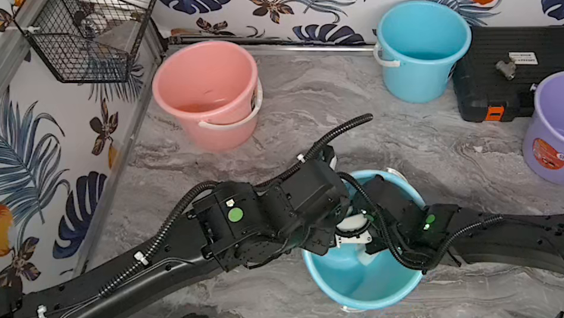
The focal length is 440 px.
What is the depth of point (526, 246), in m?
0.517
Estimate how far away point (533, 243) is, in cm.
51.1
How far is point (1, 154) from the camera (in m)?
0.717
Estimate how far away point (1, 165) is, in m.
0.716
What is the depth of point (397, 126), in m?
1.088
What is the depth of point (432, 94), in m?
1.110
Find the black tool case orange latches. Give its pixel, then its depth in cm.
(495, 77), 108.2 cm
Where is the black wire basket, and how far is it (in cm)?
(89, 17), 84.6 cm
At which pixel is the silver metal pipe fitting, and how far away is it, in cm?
(508, 69), 107.7 cm
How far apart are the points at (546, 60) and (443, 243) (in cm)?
71.2
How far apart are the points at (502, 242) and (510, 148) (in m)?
0.545
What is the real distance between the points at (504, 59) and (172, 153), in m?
0.827
